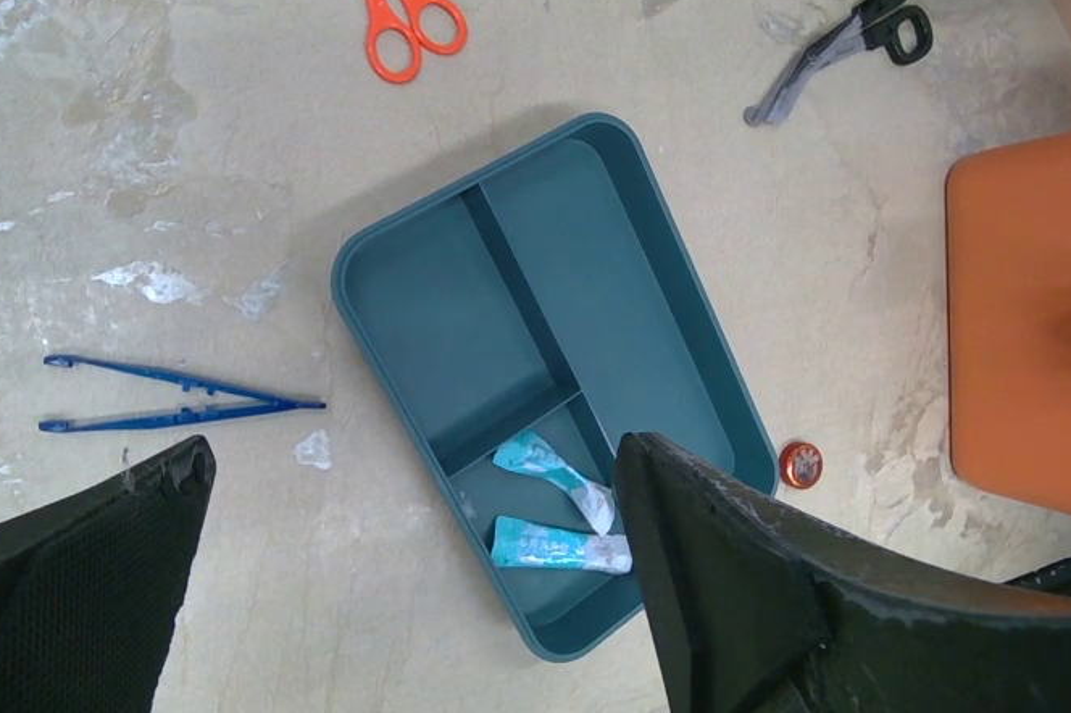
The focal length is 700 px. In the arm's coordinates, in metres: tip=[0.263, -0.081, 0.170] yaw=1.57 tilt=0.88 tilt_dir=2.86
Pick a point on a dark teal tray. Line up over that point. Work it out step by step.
Dark teal tray: at (526, 310)
Spot straight below the gripper: (325, 391)
Gap right in the image ≈ 0.089 m
Gap up in the image ≈ 0.036 m
Image right, in the arm's axes = (cos(yaw), sin(yaw)) = (cos(1.57), sin(1.57)) = (0.001, 1.000)
Image up, in the arm's axes = (-sin(yaw), cos(yaw)) = (-1.000, 0.001)
Move = gap right * image right + gap up * image up = 0.089 * (0.001, 1.000) + 0.036 * (-1.000, 0.001) = (-0.036, 0.089) m
New position = tip + move = (0.263, -0.081) + (-0.036, 0.089) = (0.227, 0.008) m
Length of the move = sqrt((-0.036)^2 + 0.089^2) = 0.096 m
Lined up before the move (within 0.02 m)? 0.096 >= 0.02, so no
